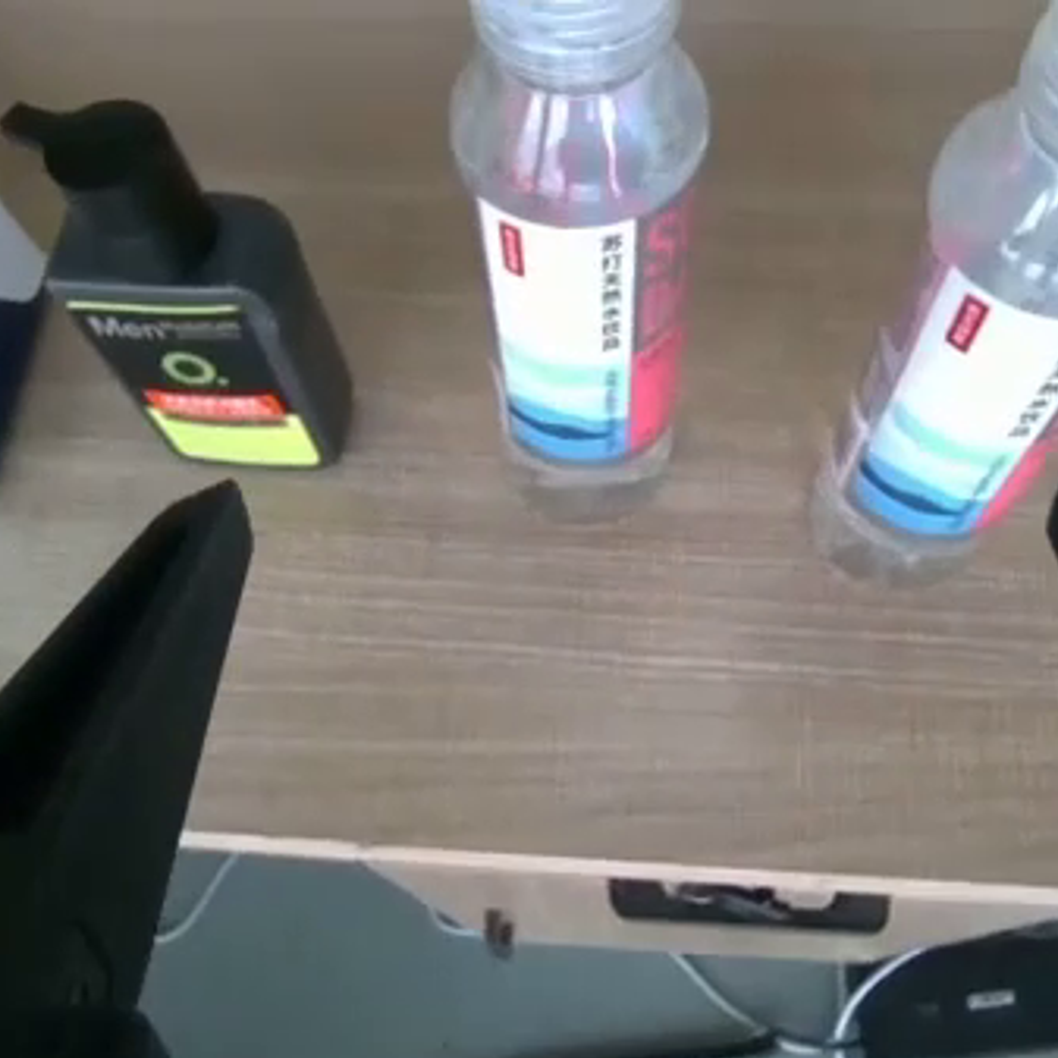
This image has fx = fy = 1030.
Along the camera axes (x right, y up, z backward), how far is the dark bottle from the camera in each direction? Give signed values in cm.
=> (-10.5, 7.5, -27.8)
